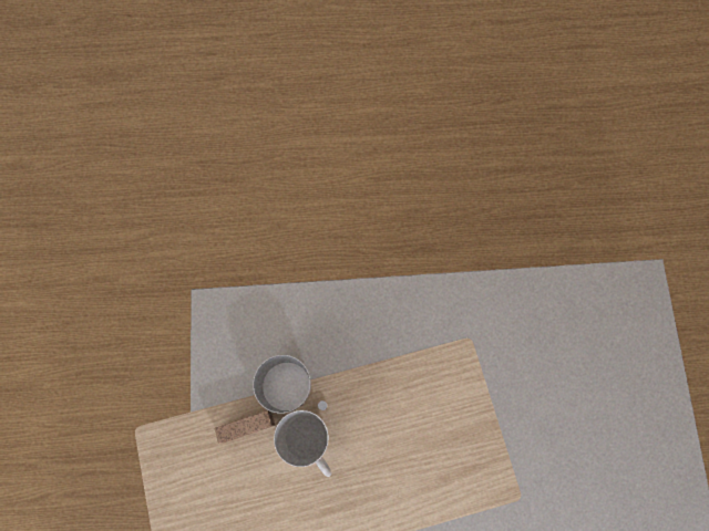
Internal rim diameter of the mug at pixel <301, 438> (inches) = 3.3 inches
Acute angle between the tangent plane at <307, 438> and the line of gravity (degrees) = 90°
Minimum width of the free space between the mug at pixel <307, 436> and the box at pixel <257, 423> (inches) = 0.7 inches
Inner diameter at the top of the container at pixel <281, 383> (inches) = 3.7 inches
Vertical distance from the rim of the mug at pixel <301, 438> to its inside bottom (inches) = 4.1 inches
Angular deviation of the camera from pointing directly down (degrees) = 15°
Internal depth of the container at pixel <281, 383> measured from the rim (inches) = 2.9 inches
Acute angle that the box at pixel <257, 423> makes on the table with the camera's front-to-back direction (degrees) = 72°
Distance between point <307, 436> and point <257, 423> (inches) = 3.8 inches
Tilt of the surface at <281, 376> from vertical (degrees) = 90°
